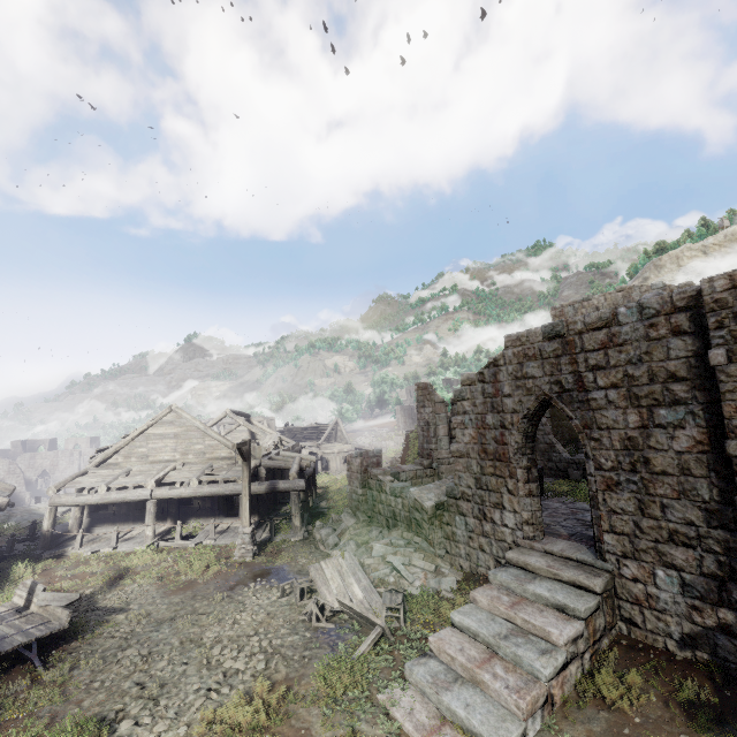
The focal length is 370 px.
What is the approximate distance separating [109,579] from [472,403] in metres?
14.7

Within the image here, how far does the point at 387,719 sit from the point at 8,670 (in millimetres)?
9047

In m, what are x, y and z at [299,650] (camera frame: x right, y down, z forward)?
(-1.66, 6.82, 8.93)

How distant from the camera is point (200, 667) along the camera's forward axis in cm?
848

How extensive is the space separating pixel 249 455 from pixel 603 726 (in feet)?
43.3

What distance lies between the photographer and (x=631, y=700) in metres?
6.49

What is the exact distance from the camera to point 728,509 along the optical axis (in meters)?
6.91

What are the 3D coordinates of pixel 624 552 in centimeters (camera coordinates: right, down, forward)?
(578, 414, 831)

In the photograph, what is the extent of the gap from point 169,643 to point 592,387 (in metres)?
12.5

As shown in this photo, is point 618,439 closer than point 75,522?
Yes

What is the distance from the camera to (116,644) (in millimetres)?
9539

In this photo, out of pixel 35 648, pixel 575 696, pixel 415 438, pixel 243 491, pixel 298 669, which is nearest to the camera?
pixel 575 696

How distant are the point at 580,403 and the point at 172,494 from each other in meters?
17.4

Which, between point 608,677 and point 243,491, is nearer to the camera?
point 608,677

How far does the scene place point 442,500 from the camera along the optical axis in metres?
13.0

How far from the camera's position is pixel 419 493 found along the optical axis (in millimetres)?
13578

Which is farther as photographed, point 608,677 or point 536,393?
point 536,393

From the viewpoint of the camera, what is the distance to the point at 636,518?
815 cm

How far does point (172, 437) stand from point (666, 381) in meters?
21.1

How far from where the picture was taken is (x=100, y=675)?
837 centimetres

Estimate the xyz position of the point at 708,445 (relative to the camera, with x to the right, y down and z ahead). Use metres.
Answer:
(6.62, 1.49, 7.17)

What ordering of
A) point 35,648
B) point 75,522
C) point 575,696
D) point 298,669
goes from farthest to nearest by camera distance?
point 75,522 → point 35,648 → point 298,669 → point 575,696

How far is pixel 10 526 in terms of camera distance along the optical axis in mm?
20938
